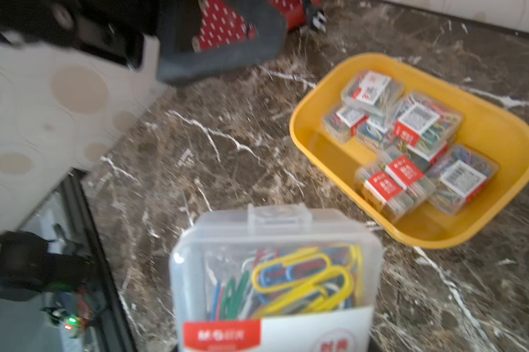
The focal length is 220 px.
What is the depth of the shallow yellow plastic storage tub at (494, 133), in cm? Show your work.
Real span ≈ 24.7 cm
Edge pixels: (336, 66), (495, 214)
Span in pixels = √((495 − 336)² + (214 − 66)²) = 217 px
Distance = focal length × real span ÷ span in pixels = 220 × 24.7 ÷ 217 = 25.0 cm
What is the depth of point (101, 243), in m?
0.46
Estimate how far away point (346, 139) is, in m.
0.33
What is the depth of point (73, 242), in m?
0.47
